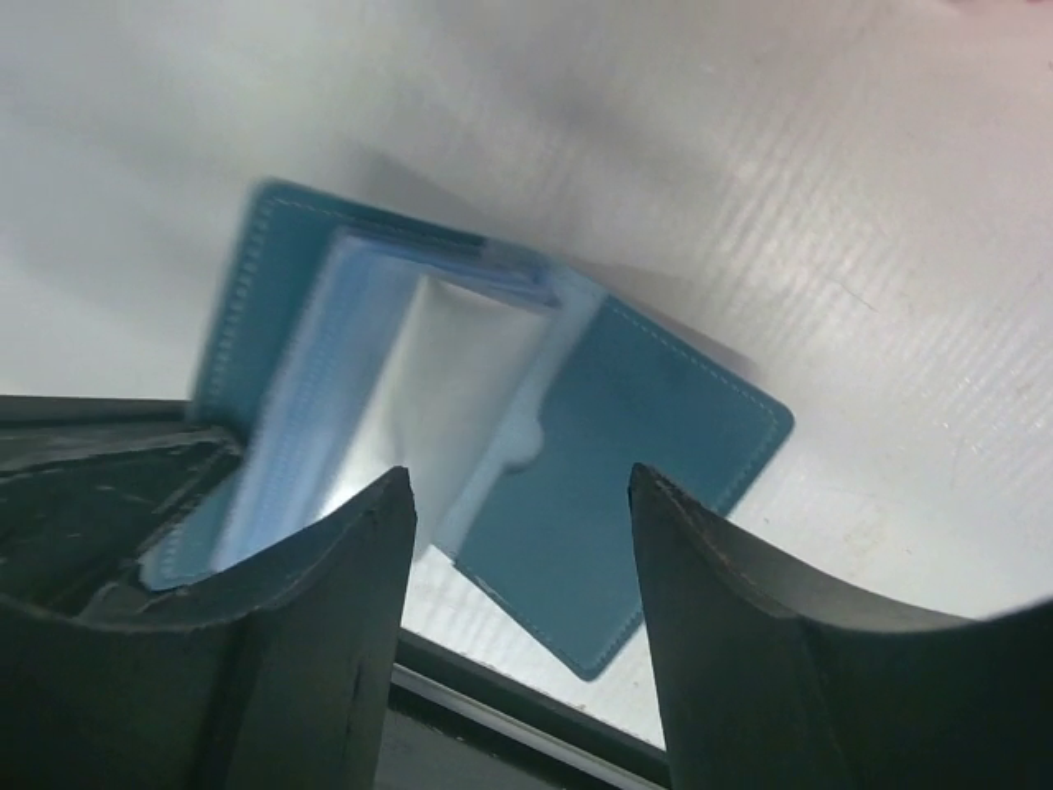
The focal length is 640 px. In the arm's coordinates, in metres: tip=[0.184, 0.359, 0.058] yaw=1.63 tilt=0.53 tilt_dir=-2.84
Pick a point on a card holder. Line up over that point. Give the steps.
Card holder: at (491, 371)
Spot straight below the gripper: (535, 413)
Gap right in the picture ≈ -0.010 m
Gap up in the picture ≈ 0.020 m
Picture right, in the arm's axes = (cos(yaw), sin(yaw)) = (cos(1.63), sin(1.63)) = (-0.059, 0.998)
Picture up, in the arm's axes = (-sin(yaw), cos(yaw)) = (-0.998, -0.059)
Move = gap right · picture right + gap up · picture up = -0.010 · (-0.059, 0.998) + 0.020 · (-0.998, -0.059) = (-0.019, -0.011) m
Target = tip + move = (0.184, 0.359) + (-0.019, -0.011) = (0.165, 0.348) m
Length of the move = √((-0.019)² + (-0.011)²) = 0.022 m
Lined up to begin with (within 0.02 m)? 0.022 ≥ 0.02, so no
